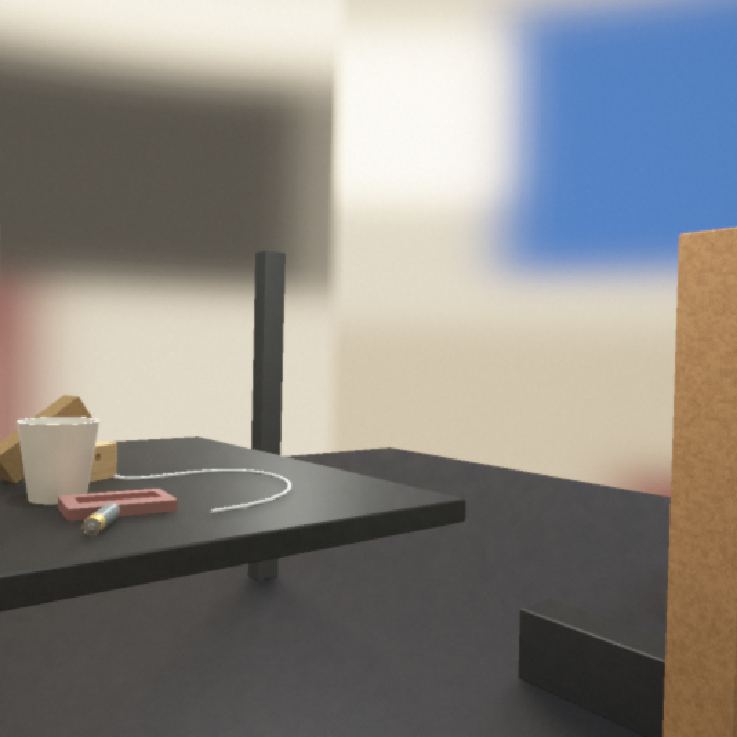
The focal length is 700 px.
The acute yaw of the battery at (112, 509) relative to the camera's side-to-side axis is 86°.
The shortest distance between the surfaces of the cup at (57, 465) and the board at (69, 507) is 1.7 centimetres.
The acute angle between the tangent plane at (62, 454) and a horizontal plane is 81°.
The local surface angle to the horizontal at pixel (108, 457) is 90°.
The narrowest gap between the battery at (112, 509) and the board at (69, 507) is 0.9 centimetres.
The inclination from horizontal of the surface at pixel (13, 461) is 90°.
